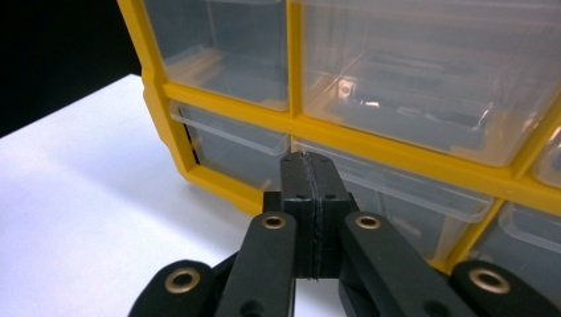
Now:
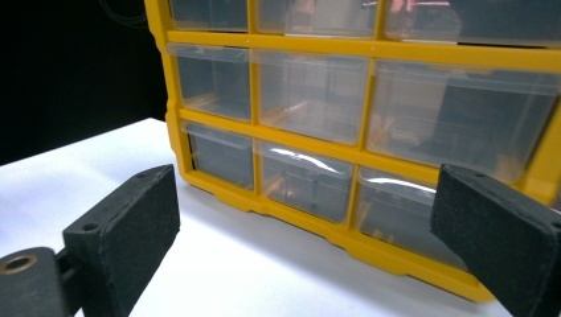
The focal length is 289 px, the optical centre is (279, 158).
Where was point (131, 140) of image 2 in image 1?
[109, 112]
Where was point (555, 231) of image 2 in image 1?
on the gripper
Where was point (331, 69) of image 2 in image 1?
[494, 15]
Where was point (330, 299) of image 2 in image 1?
out of view
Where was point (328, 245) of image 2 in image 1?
hidden
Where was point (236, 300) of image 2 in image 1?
out of view
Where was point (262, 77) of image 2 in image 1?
[312, 31]
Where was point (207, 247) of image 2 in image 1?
hidden
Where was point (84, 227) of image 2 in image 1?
on the gripper
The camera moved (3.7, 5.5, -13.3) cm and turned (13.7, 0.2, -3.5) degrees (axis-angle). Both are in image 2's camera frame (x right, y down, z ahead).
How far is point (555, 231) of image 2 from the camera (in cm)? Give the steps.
Match in image 1: it moves with the camera, so can't triangulate
Depth ≈ 6.0 cm
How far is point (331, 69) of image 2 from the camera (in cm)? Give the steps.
Match in image 1: (494, 15)
Lens distortion: small
Without the rotation = (494, 15) rotated by (-13.7, -0.2, 3.5) degrees = (482, 105)
Shift in x = 482 - 331 = 151 px
Pixels from centre = 482 - 279 = 203 px
Depth = (focal length · move right - pixels from centre · move ahead) / shift = (289 · 3.7 - 203 · (-13.3)) / 151 = (1069.3 - (-2699.9)) / 151 = 3769.2 / 151 = 25.0 cm
